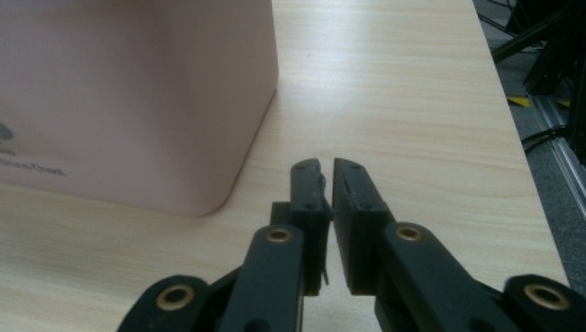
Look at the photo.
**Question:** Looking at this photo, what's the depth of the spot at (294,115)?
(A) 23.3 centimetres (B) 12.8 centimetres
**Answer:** (A) 23.3 centimetres

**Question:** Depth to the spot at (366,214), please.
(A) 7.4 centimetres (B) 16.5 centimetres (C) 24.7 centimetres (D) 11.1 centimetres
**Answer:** (A) 7.4 centimetres

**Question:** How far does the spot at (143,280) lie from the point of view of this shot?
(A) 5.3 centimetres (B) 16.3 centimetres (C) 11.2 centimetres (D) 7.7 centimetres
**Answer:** (B) 16.3 centimetres

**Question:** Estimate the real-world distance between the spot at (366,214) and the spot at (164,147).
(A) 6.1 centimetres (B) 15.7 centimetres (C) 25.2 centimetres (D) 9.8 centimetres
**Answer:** (D) 9.8 centimetres

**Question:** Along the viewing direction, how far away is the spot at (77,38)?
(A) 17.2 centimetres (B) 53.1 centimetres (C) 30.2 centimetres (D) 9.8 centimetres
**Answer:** (D) 9.8 centimetres

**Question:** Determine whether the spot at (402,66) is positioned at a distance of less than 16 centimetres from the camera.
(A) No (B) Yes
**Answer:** (A) No

